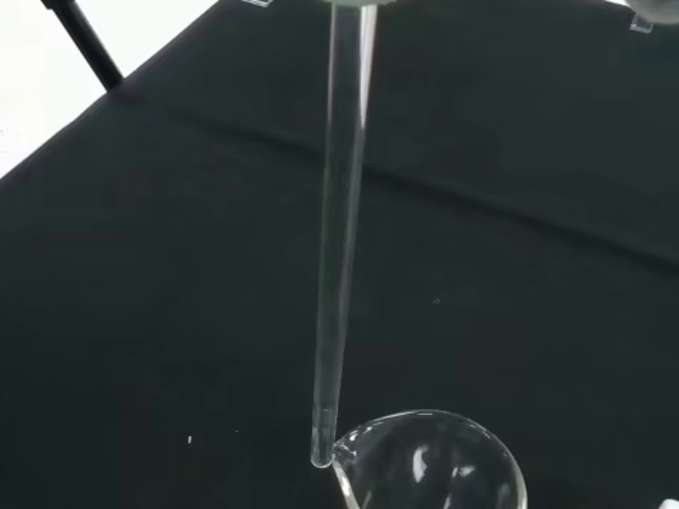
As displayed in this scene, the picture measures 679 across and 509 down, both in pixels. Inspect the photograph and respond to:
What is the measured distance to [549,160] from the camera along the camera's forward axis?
627 mm

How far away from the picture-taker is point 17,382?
1.503ft

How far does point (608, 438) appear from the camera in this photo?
45.5 centimetres

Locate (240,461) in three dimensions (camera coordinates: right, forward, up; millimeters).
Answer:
(-49, 431, -103)

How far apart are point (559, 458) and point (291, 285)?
182mm

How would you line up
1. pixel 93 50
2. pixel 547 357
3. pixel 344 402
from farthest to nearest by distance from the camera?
pixel 93 50, pixel 547 357, pixel 344 402

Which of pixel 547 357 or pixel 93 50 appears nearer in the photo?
pixel 547 357

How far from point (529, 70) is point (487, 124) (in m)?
0.089

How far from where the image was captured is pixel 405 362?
483mm

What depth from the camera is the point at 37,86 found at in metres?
1.738

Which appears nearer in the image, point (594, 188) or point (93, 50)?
point (594, 188)

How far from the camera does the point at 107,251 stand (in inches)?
21.03

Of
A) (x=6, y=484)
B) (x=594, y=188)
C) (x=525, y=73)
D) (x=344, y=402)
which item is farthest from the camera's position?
(x=525, y=73)

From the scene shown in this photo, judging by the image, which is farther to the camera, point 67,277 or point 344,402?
point 67,277

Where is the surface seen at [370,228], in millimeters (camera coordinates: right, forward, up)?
(20, 563, 17)

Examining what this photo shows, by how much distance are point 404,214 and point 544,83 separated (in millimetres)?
204

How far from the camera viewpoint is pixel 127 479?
1.378ft

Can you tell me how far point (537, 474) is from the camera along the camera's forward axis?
436mm

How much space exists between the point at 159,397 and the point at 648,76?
0.482m

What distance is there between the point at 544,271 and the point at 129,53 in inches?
59.42

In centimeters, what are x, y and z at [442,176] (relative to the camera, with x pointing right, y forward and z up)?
(7.2, 60.8, 5.5)

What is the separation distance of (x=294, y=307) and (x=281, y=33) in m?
0.314

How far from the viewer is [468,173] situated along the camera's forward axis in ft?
2.004
